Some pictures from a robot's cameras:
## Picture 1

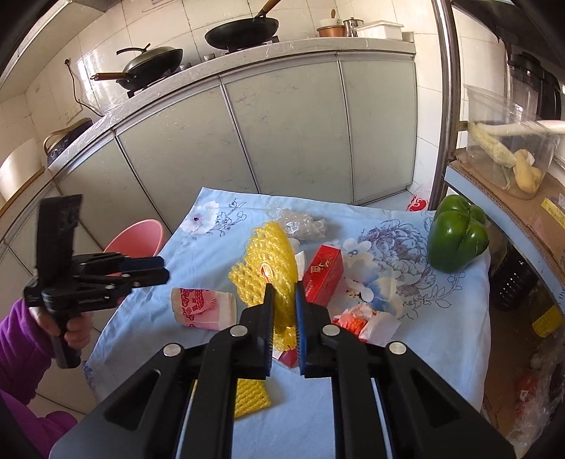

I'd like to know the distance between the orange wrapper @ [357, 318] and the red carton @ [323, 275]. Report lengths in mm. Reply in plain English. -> I'd say 58 millimetres.
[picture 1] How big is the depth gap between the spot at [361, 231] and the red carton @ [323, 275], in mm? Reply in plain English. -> My estimate is 68 millimetres.
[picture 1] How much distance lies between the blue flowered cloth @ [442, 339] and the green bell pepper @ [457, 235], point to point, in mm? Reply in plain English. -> Approximately 111 millimetres.
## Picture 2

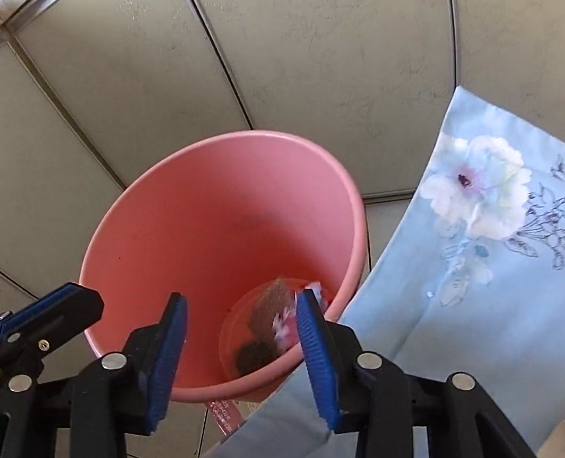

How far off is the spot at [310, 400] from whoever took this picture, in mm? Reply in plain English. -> It's 143 millimetres away.
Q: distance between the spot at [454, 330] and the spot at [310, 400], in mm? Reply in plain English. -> About 81 millimetres apart.
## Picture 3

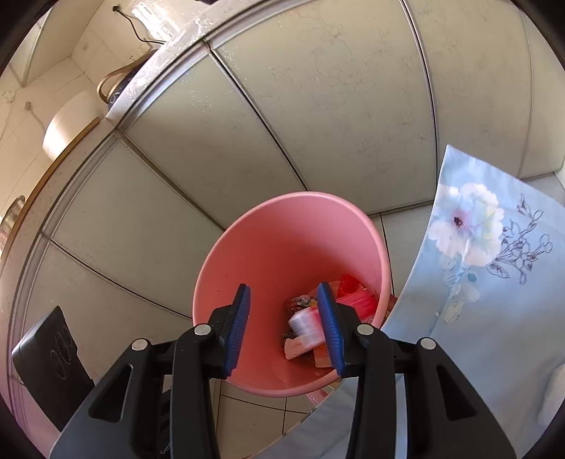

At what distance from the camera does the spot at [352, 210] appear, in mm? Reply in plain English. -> Estimated at 203 millimetres.
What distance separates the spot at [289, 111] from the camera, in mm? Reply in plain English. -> I'd say 429 millimetres.
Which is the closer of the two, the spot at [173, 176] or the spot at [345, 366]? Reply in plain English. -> The spot at [345, 366] is in front.
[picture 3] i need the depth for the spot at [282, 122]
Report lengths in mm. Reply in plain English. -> 455 millimetres.
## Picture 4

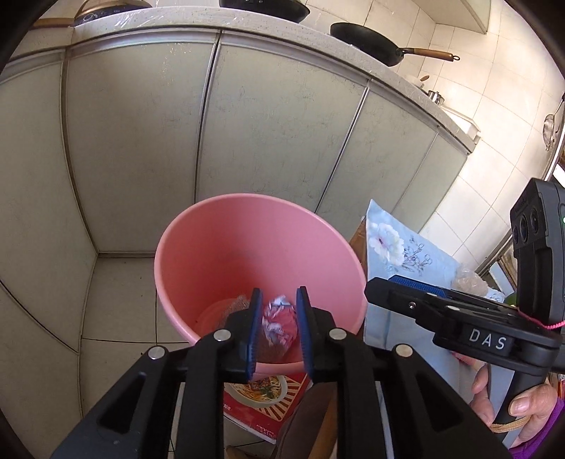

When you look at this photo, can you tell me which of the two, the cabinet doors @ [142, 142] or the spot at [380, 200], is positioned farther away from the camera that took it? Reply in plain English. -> It's the spot at [380, 200].
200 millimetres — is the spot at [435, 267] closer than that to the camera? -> Nope.
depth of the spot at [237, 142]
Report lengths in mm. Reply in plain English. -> Somewhere near 487 millimetres.
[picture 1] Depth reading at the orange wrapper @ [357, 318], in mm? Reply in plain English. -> It's 178 millimetres away.
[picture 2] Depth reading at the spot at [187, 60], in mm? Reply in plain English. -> Depth: 485 millimetres.
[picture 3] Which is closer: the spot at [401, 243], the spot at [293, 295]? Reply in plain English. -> The spot at [293, 295] is the nearer one.
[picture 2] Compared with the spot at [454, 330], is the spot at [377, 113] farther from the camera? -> Yep.
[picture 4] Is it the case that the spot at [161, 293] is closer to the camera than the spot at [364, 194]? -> Yep.
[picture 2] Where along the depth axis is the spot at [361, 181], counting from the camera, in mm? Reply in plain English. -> Close to 699 millimetres.
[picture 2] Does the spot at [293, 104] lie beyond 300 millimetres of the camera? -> Yep.
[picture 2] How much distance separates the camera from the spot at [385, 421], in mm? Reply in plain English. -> That's 60 millimetres.
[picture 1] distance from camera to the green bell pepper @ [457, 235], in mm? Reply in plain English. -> Close to 171 millimetres.
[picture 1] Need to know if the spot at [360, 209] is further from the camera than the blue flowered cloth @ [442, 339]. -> Yep.
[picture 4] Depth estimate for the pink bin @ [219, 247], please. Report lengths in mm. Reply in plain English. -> About 303 millimetres.
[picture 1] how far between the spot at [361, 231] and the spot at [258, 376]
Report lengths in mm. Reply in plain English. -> Somewhere around 256 millimetres.
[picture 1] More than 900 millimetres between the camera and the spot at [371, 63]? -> Nope.
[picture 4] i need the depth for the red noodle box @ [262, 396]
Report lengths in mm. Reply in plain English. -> 301 millimetres or so.
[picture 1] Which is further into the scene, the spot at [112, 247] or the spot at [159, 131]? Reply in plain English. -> I'd go with the spot at [159, 131].
